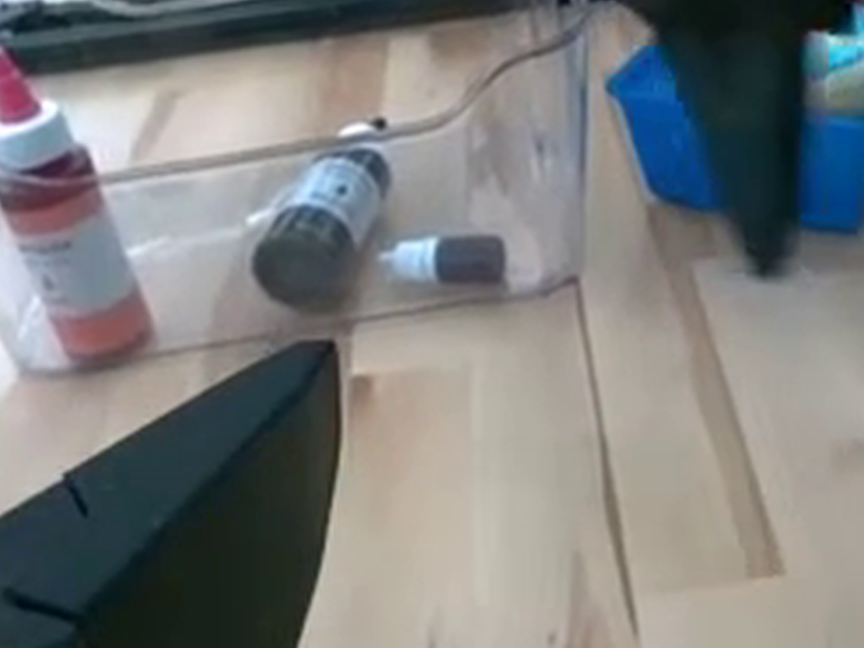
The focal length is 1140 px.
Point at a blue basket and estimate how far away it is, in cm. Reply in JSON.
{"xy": [851, 141], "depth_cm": 42.2}
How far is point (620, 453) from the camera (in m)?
0.36
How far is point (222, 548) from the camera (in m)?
0.07
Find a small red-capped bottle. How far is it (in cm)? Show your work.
Position in the image: (50, 187)
Opposite edges: (8, 220), (96, 186)
Size in the image = √((96 - 8)² + (220 - 186)²) = 94 px
Actual size ≈ 3.3 cm
Distance from the camera = focal length × actual size / size in the image = 1140 × 3.3 / 94 = 40.0 cm
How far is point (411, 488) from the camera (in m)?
0.36
